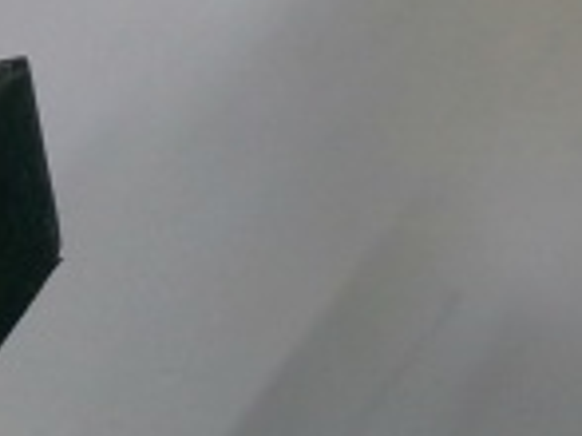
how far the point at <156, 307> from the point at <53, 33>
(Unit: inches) About 2.7 inches
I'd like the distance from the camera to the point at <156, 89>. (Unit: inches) About 6.8 inches
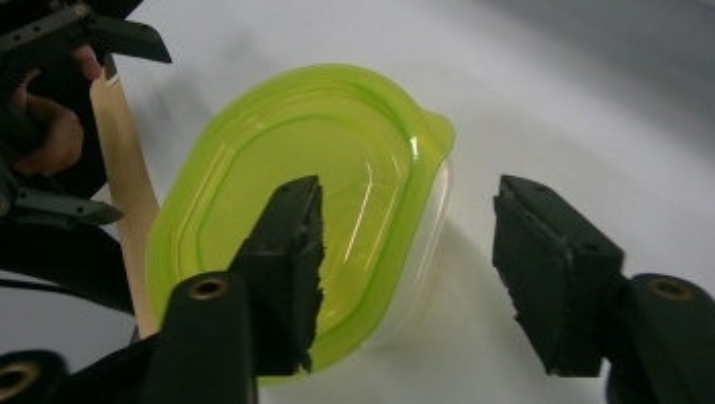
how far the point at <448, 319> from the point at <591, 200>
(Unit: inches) About 2.6 inches
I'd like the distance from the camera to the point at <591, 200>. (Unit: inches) About 6.1 inches
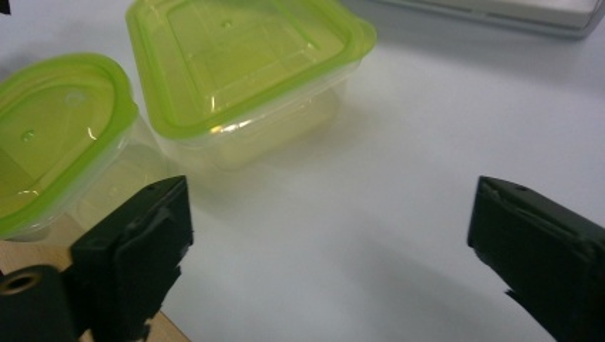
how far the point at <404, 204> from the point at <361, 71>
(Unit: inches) About 3.8 inches
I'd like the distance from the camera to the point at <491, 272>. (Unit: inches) About 5.2 inches
